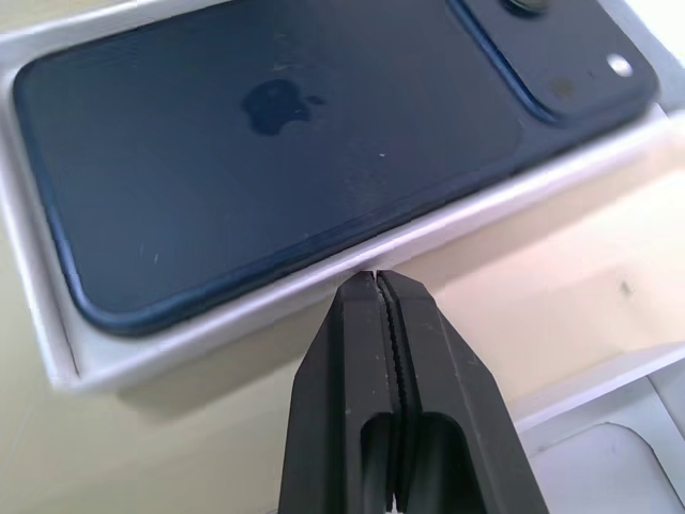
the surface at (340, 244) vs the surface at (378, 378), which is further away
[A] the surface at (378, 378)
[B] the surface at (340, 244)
B
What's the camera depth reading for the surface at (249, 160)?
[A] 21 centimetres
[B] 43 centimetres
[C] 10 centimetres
C
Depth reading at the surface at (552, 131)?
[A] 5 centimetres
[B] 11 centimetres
B
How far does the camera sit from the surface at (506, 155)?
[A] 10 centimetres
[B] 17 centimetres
A
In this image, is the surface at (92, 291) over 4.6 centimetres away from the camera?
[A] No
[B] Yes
B
